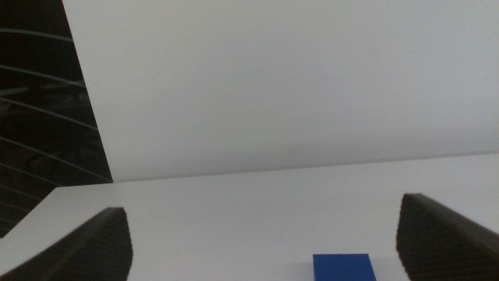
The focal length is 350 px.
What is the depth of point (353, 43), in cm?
57.4
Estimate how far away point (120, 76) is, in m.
0.592
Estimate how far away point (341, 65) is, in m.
0.587
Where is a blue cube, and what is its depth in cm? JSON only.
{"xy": [344, 267], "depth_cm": 32.0}
